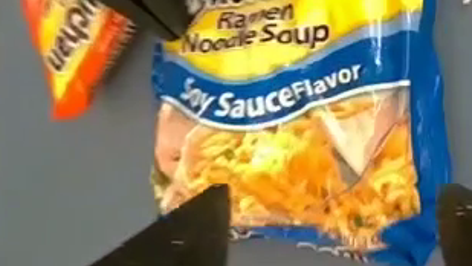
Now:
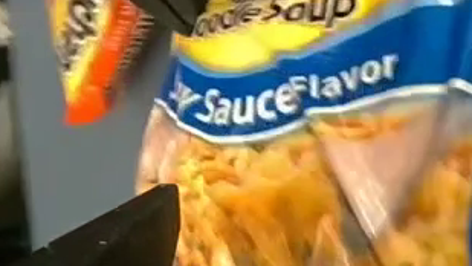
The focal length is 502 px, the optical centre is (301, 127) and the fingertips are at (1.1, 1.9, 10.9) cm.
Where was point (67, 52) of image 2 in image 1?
[61, 54]
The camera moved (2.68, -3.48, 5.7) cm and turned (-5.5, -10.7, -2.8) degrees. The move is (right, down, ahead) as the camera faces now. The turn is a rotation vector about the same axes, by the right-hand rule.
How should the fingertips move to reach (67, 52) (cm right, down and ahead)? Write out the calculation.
In image 1: (61, 54)
Lens distortion: small
With the camera's turn undone = (61, 54) rotated by (5.5, 10.7, 2.8) degrees = (169, 2)
Shift in x = 169 - 67 = 102 px
Pixels from centre = 169 - 301 = -132 px
Depth = (focal length * move right - pixels from centre * move ahead) / shift = (502 * 2.68 - (-132) * 5.7) / 102 = (1345.36 - (-752.4)) / 102 = 2097.76 / 102 = 20.6 cm
Right of the camera = (x - centre x) * depth / focal length = (67 - 301) * 20.6 / 502 = -9.6 cm
Down from the camera = (y - centre y) * depth / focal length = (52 - 127) * 20.6 / 502 = -3.1 cm
Offset = (right, down, depth) - fingertips = (-9.6, -3.1, 20.6) - (1.1, 1.9, 10.9) = (-10.7, -5.0, 9.7) cm
Between the fingers? no
